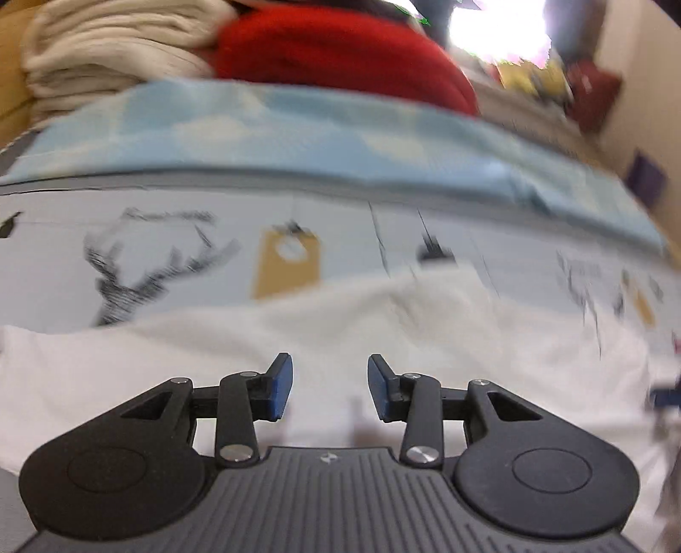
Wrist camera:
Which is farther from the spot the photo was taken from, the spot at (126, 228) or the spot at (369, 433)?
spot at (126, 228)
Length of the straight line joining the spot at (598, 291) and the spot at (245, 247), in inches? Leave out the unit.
19.9
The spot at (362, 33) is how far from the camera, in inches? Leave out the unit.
17.4
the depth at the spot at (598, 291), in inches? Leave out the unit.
14.3
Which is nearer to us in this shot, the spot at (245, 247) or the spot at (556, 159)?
spot at (245, 247)
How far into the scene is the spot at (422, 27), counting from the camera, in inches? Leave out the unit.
23.4
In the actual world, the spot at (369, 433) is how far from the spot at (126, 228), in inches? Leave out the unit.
12.9
